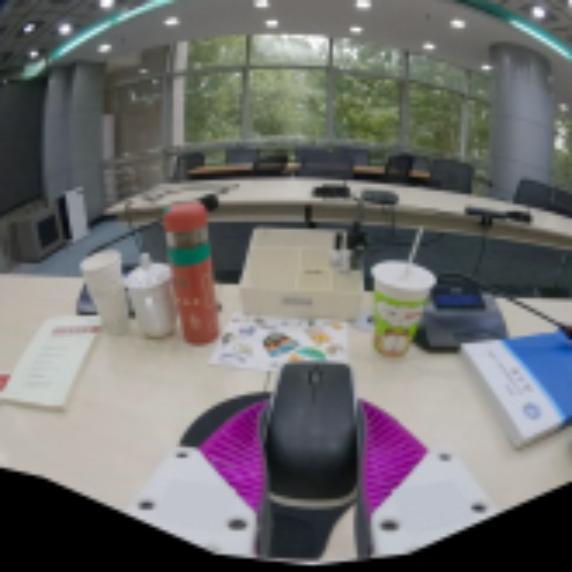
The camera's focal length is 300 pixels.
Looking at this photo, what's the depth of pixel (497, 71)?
2.57 m
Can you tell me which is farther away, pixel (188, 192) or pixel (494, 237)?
pixel (188, 192)
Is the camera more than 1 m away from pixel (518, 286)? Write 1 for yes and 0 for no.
1
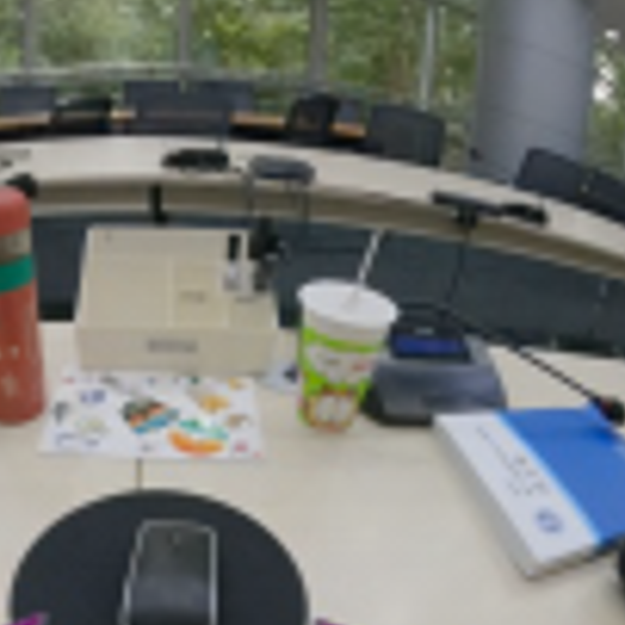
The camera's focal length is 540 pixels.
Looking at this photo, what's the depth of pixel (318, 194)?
1.68 m
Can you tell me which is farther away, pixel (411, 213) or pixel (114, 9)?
pixel (114, 9)
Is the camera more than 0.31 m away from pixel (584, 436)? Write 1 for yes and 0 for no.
1
